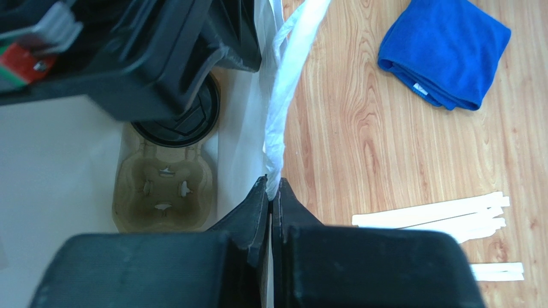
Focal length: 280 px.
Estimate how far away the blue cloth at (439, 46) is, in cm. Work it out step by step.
Physical span ≈ 17.0 cm
Endpoints: (398, 18), (492, 81)
Span in pixels = √((492 − 398)² + (81 − 18)²) = 113 px
Depth = focal length × physical span ÷ span in pixels = 280 × 17.0 ÷ 113 = 42.1 cm
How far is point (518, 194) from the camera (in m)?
0.430
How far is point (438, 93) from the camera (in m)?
0.406
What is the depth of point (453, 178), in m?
0.421
